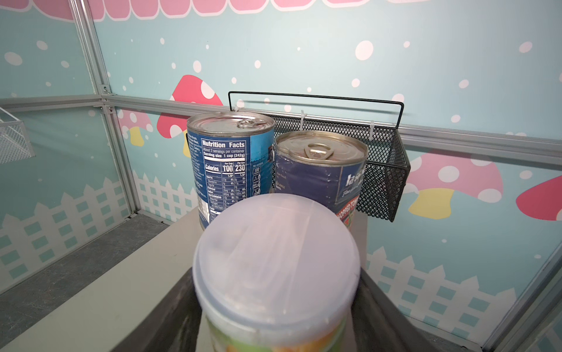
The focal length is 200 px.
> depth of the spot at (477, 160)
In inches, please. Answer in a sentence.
The spot at (477, 160) has a depth from the camera of 14.0 inches.
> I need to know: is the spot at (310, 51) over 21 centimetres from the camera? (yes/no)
Yes.
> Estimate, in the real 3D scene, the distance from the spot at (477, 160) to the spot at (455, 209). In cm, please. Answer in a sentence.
Going straight from the spot at (477, 160) to the spot at (455, 209) covers 9.8 centimetres.
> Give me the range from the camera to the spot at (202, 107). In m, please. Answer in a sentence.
The spot at (202, 107) is at a depth of 0.520 metres.
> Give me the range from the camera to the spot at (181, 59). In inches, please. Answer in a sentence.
The distance between the lens and the spot at (181, 59) is 21.3 inches.
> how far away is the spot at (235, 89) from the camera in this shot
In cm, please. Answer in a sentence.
The camera is separated from the spot at (235, 89) by 50.8 centimetres.
